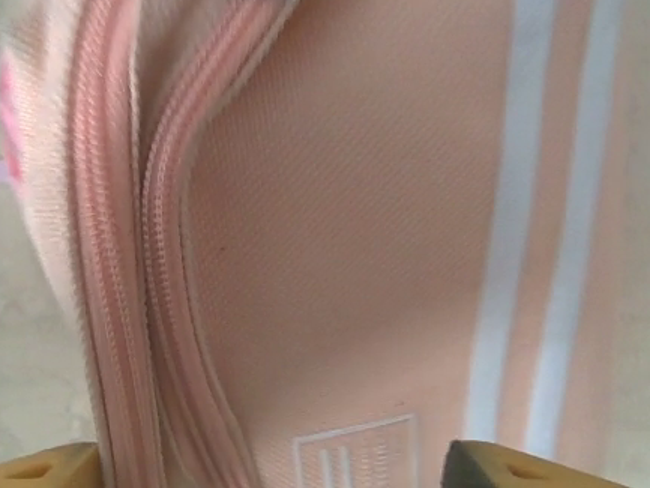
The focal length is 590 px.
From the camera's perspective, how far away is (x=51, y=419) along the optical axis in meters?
0.556

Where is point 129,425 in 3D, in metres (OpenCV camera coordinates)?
(-0.030, 0.028, 0.089)

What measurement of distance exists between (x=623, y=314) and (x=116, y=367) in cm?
23.3

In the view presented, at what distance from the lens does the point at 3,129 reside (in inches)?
24.84

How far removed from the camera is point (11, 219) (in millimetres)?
615

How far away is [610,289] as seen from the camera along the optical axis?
0.260 metres

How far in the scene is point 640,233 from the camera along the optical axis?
25.6 centimetres

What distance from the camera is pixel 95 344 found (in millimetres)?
87

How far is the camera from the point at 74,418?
530mm

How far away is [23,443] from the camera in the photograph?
592mm

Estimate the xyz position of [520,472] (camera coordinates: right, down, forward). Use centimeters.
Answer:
(2.7, 3.1, 8.3)
